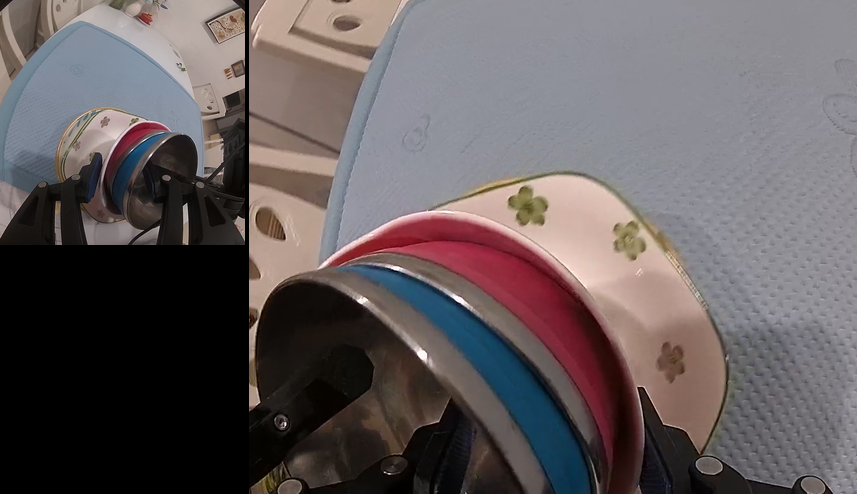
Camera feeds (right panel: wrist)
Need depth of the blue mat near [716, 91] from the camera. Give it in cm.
19.3 centimeters
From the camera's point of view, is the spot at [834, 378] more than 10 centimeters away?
yes
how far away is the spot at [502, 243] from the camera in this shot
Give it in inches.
3.9 inches
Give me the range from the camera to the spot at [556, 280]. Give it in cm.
9.5 centimeters
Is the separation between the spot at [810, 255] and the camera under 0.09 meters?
no
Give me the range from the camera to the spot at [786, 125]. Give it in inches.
6.8 inches
